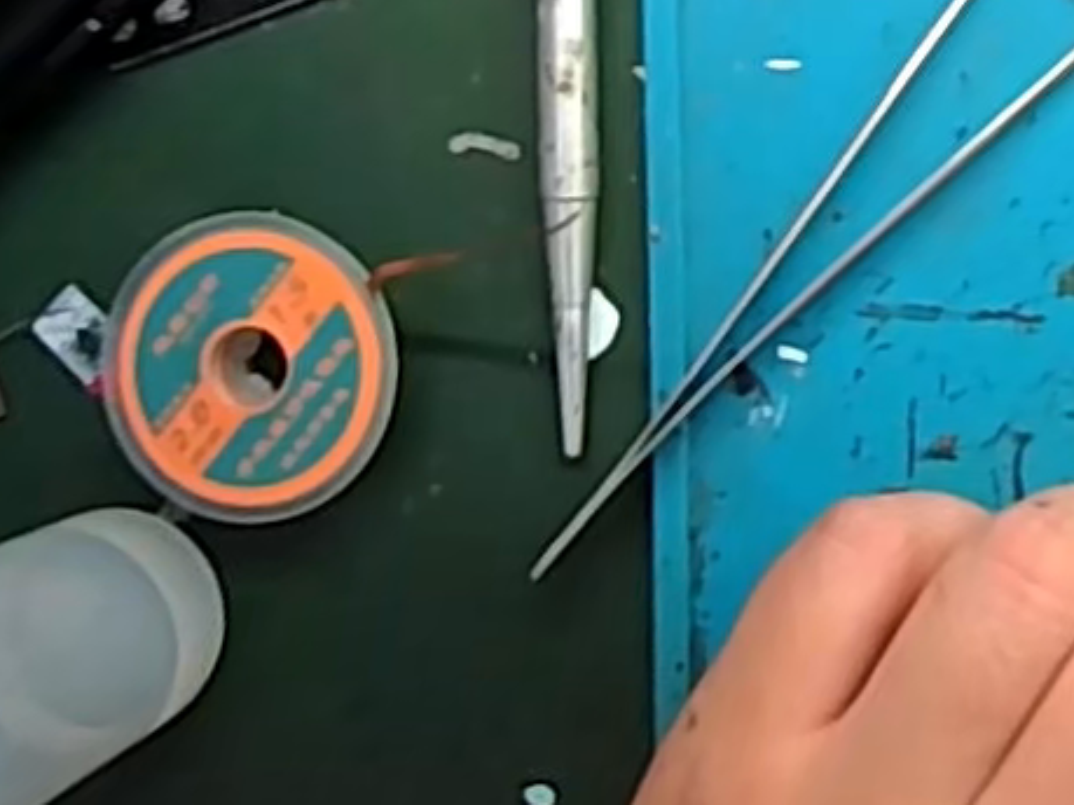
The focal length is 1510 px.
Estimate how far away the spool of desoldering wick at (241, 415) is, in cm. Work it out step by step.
Opposite edges: (249, 211), (249, 525)
True size ≈ 4.9 cm
Size in the image = 525 - 211 = 314 px
Distance from the camera = focal length · true size / size in the image = 1510 · 4.9 / 314 = 23.6 cm
